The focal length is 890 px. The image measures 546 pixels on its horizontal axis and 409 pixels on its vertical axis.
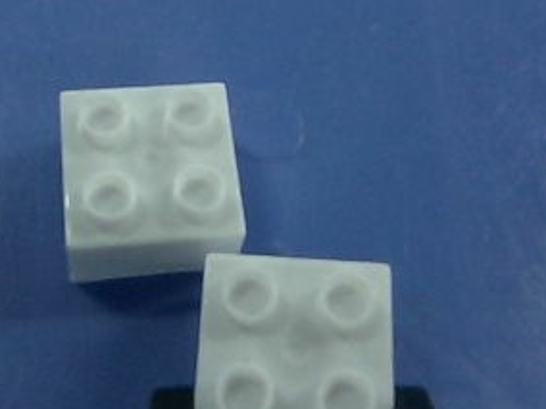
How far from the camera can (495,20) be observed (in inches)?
8.36

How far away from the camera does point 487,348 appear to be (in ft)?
0.592

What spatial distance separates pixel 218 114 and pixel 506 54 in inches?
3.08

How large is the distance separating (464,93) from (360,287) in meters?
0.071

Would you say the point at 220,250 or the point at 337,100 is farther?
the point at 337,100

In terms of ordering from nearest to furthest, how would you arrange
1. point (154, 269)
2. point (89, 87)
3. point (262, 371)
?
point (262, 371) < point (154, 269) < point (89, 87)

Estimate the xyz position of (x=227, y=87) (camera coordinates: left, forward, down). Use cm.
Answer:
(1.0, 19.5, -2.6)

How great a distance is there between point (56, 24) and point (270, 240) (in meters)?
0.068

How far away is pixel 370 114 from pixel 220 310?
0.067m

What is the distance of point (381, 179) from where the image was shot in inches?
7.54

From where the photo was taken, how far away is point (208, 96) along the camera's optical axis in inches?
6.67

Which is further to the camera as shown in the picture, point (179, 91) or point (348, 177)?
point (348, 177)

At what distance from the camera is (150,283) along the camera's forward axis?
0.174 metres

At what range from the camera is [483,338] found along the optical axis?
0.181 meters

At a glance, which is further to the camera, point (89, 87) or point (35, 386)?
point (89, 87)

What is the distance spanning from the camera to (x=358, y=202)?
189mm

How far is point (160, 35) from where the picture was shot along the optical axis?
19.7cm

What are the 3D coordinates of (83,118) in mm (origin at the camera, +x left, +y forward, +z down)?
(35, 163, -16)

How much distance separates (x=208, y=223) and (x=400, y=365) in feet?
0.157

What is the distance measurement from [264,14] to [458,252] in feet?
0.225

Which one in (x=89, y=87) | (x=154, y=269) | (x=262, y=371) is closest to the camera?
(x=262, y=371)

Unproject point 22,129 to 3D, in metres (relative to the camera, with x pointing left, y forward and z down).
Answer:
(0.052, 0.183, -0.016)

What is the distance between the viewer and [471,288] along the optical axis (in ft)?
0.607
